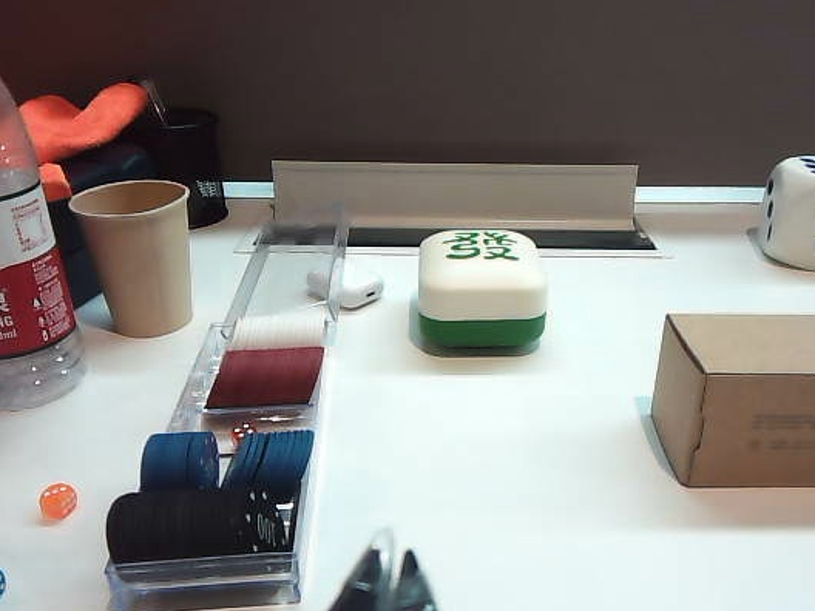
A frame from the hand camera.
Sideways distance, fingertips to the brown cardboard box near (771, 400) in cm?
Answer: Right by 15.8cm.
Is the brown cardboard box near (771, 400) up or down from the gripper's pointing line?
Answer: Down.
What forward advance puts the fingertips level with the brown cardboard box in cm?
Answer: 20.8cm.
